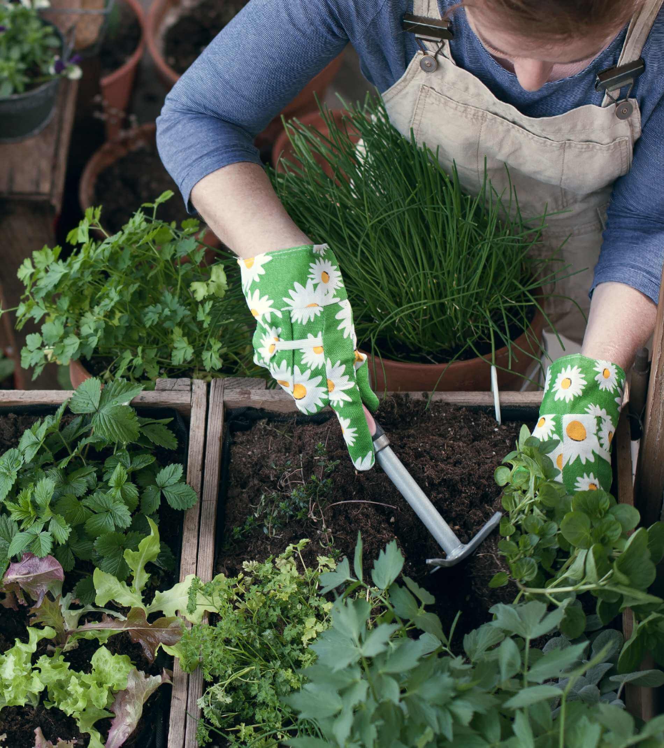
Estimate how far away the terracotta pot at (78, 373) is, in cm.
111.4
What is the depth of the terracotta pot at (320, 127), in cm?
186.9
